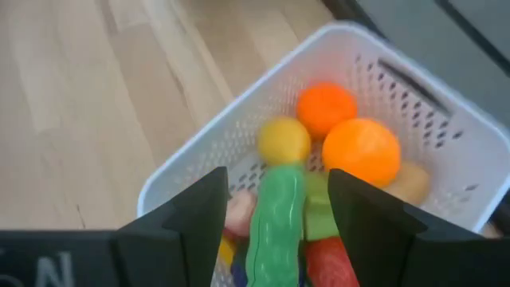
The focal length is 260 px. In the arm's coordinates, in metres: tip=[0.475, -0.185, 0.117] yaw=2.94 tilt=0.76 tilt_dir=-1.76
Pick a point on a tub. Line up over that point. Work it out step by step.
Tub: pixel (414, 108)
Where the gripper would land: (273, 203)
Error right in the picture ≈ 0.110 m
Error up in the picture ≈ 0.074 m
Picture right, in the arm's axes = (cos(yaw), sin(yaw)) = (cos(2.94), sin(2.94)) = (-0.980, 0.200)
Picture up, in the arm's axes = (-sin(yaw), cos(yaw)) = (-0.200, -0.980)
Move = error right · picture right + error up · picture up = 0.110 · (-0.980, 0.200) + 0.074 · (-0.200, -0.980) = (-0.123, -0.051) m
Goal = tip + move = (0.475, -0.185) + (-0.123, -0.051) = (0.352, -0.236) m
Length of the move = √((-0.123)² + (-0.051)²) = 0.133 m
Lined up before the move (within 0.02 m)? 0.133 ≥ 0.02, so no
